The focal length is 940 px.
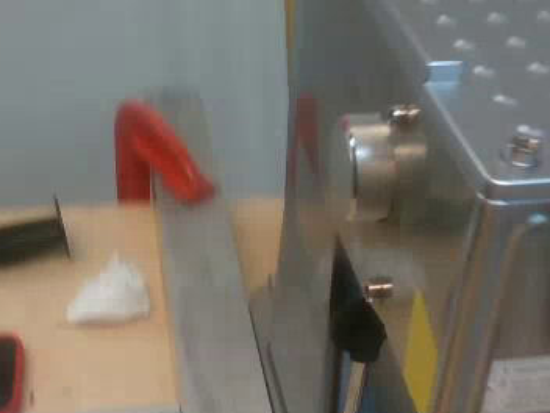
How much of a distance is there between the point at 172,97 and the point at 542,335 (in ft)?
1.856

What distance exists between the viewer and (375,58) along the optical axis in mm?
339

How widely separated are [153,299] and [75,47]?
0.358 m

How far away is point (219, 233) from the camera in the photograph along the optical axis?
66.5cm

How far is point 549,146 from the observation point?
267 millimetres

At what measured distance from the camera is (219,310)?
604 millimetres

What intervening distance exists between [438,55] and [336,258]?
12.8cm

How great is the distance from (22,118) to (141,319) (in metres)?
0.387

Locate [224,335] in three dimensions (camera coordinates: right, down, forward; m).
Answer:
(-0.032, 0.080, 0.586)

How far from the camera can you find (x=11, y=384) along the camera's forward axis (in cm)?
58.5

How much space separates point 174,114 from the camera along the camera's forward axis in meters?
0.785

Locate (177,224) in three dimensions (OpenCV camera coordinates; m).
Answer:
(-0.070, 0.013, 0.672)

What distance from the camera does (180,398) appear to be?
1.812ft

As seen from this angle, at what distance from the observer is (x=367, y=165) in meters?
0.316

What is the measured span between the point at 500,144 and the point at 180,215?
435 millimetres

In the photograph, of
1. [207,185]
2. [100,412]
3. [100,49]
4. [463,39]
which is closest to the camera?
[463,39]

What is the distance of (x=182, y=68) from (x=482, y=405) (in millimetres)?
712

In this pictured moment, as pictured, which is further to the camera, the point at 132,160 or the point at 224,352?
the point at 132,160

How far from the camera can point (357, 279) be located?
398mm

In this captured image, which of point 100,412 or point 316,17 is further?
point 100,412

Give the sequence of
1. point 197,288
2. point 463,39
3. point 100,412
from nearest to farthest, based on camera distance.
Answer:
1. point 463,39
2. point 100,412
3. point 197,288

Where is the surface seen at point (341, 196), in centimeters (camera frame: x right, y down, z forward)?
(2.4, -0.4, 34.1)

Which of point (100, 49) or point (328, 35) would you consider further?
point (100, 49)
